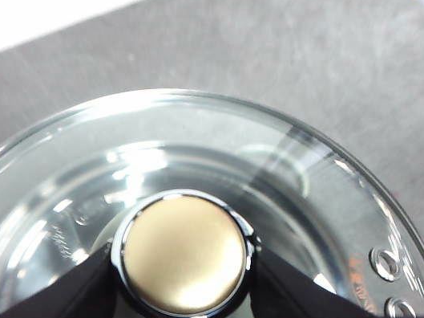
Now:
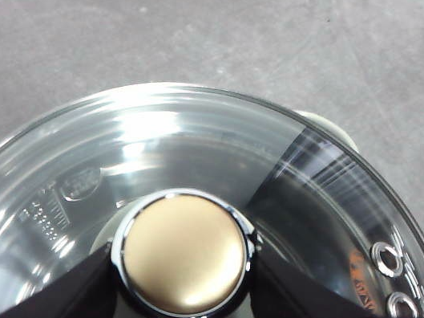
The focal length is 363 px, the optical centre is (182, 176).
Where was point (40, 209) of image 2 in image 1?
[58, 232]
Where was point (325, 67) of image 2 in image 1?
[290, 102]
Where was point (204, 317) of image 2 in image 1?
moved
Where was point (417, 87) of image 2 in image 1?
[368, 117]
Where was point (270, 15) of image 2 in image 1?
[241, 59]
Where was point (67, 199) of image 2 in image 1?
[79, 223]
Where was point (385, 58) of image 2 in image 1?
[341, 93]
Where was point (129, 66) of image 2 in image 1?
hidden
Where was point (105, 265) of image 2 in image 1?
on the gripper
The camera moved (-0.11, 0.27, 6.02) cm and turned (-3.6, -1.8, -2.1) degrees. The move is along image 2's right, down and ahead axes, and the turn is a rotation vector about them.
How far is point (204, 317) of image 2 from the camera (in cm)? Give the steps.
In image 1: it moved, so can't triangulate
Estimated depth ≈ 9.7 cm
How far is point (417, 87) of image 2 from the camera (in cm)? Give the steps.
In image 1: (368, 117)
Lens distortion: small
Corrected for the turn = (368, 117) rotated by (3.6, 1.8, 2.1) degrees = (388, 99)
Parallax in x = 388 − 417 = -29 px
Pixels from centre = 388 − 182 = 206 px
Depth = (focal length × move right − pixels from centre × move ahead) / parallax = (363 × (-0.11) − 206 × 6.02) / (-29) = (-39.93 − 1240.12) / (-29) = -1280.05 / (-29) = 44.1 cm
